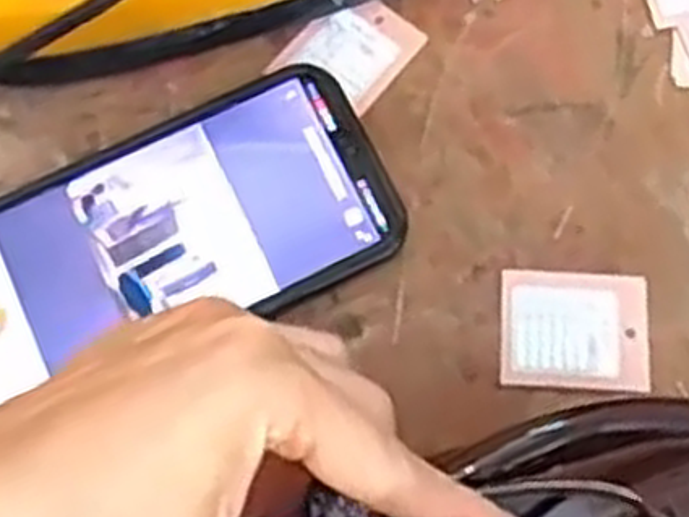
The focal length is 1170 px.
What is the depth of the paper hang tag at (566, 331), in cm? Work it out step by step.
Endpoints: (499, 334), (649, 334)
Physical size ≈ 5.1 cm
Size in the image = 649 − 499 = 150 px
Depth = focal length × physical size ÷ size in the image = 1170 × 5.1 ÷ 150 = 39.8 cm
